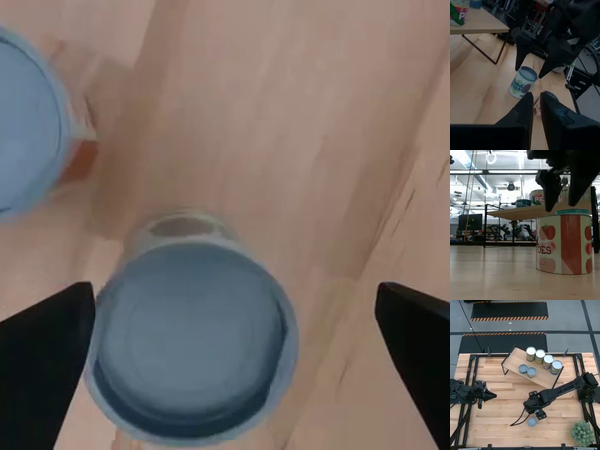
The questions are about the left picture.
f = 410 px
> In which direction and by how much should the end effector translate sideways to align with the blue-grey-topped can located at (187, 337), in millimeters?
Left by 16 mm.
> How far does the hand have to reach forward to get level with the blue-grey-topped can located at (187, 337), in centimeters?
1.0 cm.
